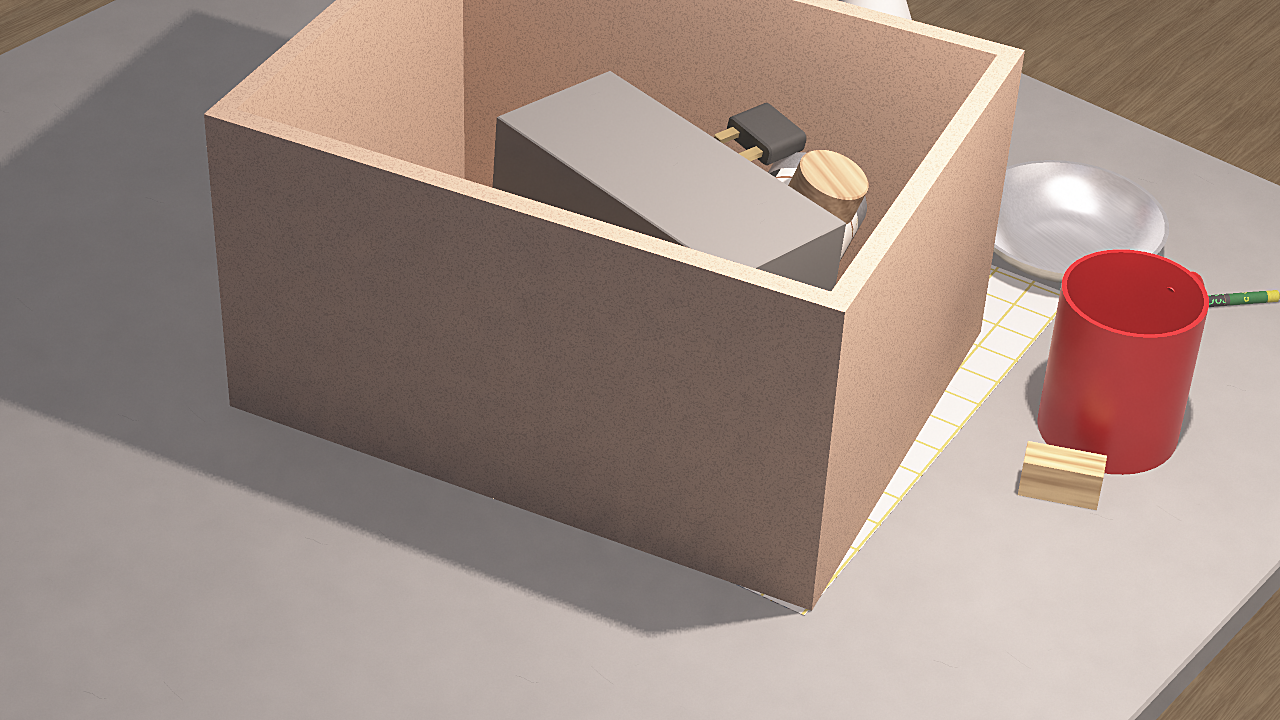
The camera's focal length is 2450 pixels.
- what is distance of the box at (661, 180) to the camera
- The box at (661, 180) is at a depth of 1.43 metres.
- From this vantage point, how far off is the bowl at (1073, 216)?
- The picture puts the bowl at (1073, 216) at a depth of 1.75 metres.
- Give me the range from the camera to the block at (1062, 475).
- The z-distance from the camera to the block at (1062, 475) is 1.50 metres.
